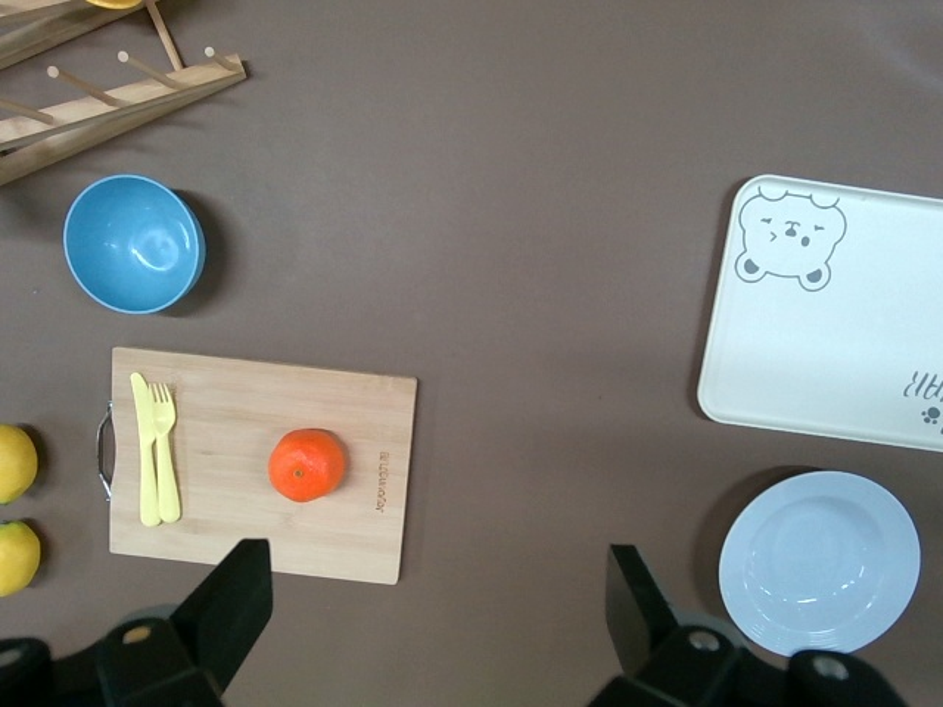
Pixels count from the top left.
Prompt: Is the small round bright orange fruit seen at <305, 463> at a distance of less than 24 centimetres from the tips of the gripper fingers?
Response: No

